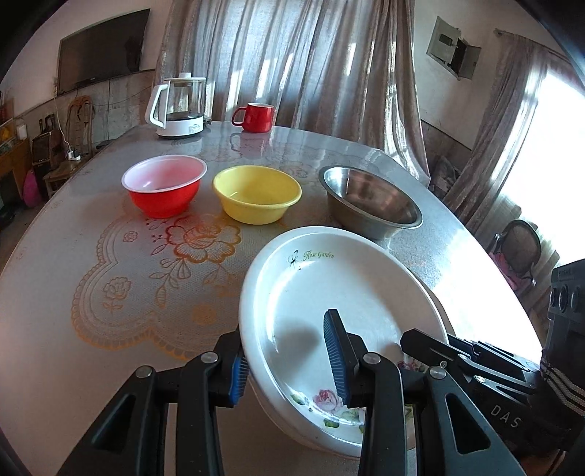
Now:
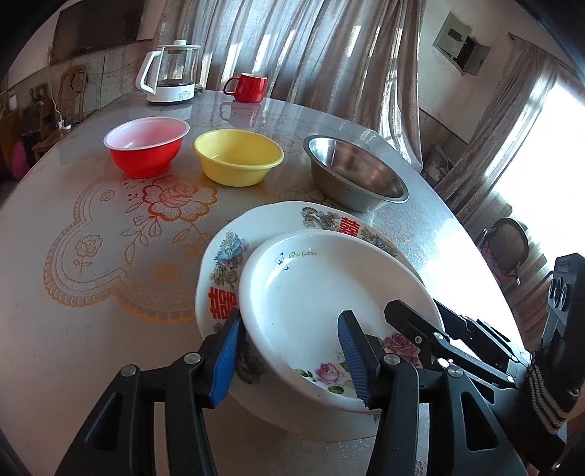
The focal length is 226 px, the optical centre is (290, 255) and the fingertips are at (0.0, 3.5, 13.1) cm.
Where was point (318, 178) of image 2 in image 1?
[335, 209]
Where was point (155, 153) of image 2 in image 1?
[176, 194]
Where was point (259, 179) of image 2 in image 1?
[279, 216]
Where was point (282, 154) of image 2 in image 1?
[300, 190]
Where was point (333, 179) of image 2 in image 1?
[350, 211]
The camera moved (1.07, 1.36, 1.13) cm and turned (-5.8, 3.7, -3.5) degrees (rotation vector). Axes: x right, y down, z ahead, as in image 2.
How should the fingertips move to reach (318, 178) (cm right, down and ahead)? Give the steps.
Same point in image 1: (335, 209)
Lens distortion: too large to triangulate
Depth by eye ≈ 28.9 cm
Right of the camera ≈ 3.8 cm
Down from the camera ≈ -10.4 cm
From the fingertips = (right, down, depth) − fingertips = (3.8, -10.4, 28.9) − (0.0, 3.5, 13.1) = (3.8, -13.9, 15.8) cm
Would the fingertips close on that exact spot? no
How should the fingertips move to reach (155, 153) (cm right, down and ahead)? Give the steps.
Same point in image 1: (176, 194)
Lens distortion: too large to triangulate
Depth by eye ≈ 19.5 cm
Right of the camera ≈ -14.7 cm
Down from the camera ≈ -11.2 cm
From the fingertips = (right, down, depth) − fingertips = (-14.7, -11.2, 19.5) − (0.0, 3.5, 13.1) = (-14.7, -14.7, 6.4) cm
Would the fingertips close on that exact spot? no
